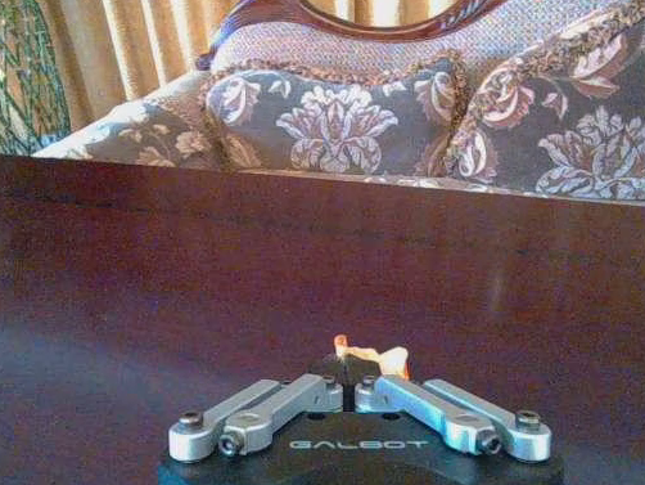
The camera is separated from the point at 10,418 by 218 millimeters.
From the viewpoint of this photo, the point at 635,166 is 1088 millimeters away.
In camera coordinates, the point at 116,28 has a depth of 2189 millimeters.
The distance from the camera to the point at 604,175 is 1109 millimeters.
Of the point at 211,176 and the point at 508,49, the more remote from the camera is the point at 508,49.
